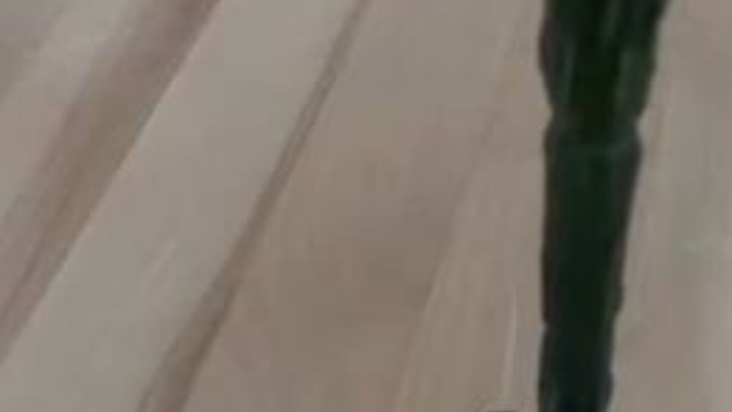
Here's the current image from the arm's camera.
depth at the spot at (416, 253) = 22.6 centimetres
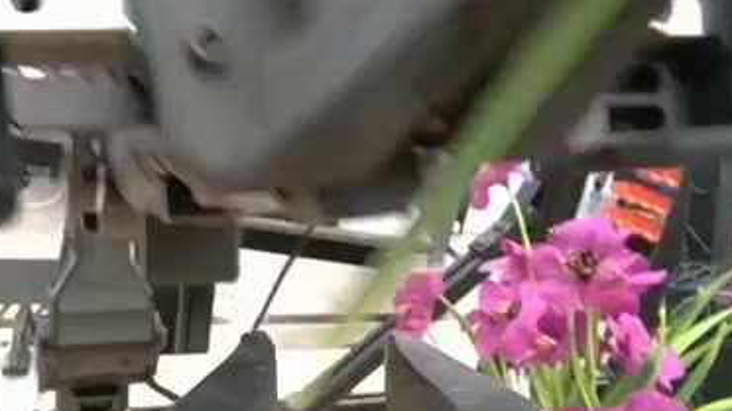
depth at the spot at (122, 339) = 40.9 centimetres
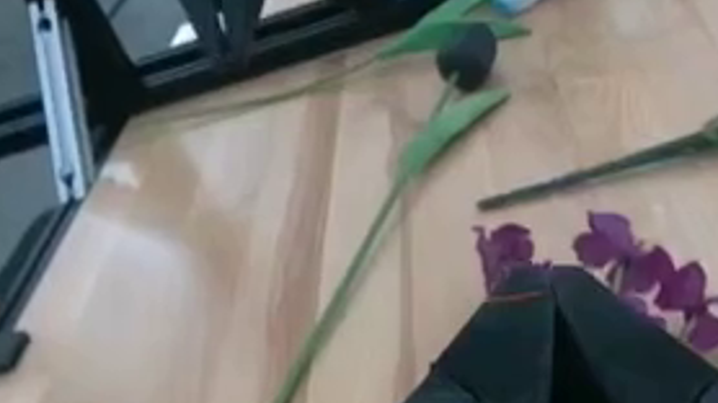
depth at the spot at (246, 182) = 53.3 centimetres
